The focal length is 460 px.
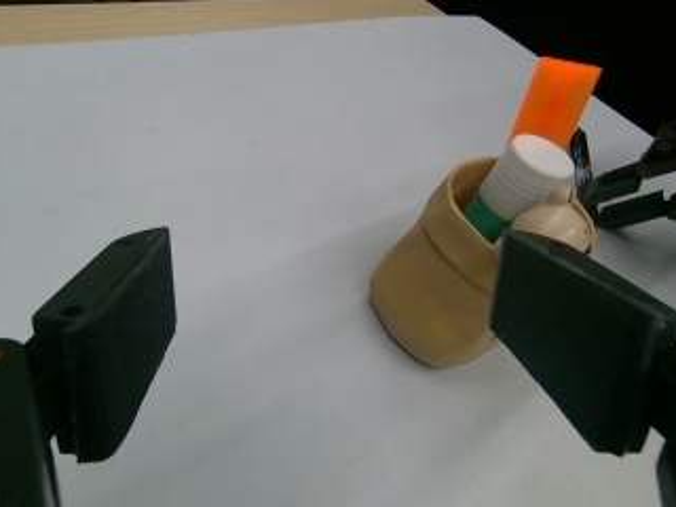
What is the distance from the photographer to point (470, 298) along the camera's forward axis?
0.650 ft

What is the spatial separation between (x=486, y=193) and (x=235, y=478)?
152 millimetres

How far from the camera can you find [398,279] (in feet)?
0.727

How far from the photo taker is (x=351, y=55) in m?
0.424

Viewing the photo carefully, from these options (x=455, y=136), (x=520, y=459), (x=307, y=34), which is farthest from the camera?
(x=307, y=34)

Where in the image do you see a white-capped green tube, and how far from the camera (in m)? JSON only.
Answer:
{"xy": [518, 180], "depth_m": 0.181}

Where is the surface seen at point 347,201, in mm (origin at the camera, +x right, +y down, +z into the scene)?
(5, -33, 295)

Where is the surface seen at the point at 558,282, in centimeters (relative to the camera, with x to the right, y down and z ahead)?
(4.2, 0.5, 9.1)

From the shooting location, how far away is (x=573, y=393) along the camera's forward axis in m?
0.088

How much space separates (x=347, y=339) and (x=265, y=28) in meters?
0.314

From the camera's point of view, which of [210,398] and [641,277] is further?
[641,277]

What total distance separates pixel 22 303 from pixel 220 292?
87 mm

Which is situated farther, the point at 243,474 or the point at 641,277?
the point at 641,277

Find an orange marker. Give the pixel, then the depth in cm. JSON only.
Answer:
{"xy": [558, 100], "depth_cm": 20.3}

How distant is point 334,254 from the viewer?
0.263 m

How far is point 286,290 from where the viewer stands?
237 millimetres

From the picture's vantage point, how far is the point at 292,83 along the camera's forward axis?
1.200ft

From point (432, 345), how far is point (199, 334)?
0.354 ft

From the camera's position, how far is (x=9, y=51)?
28.9 cm
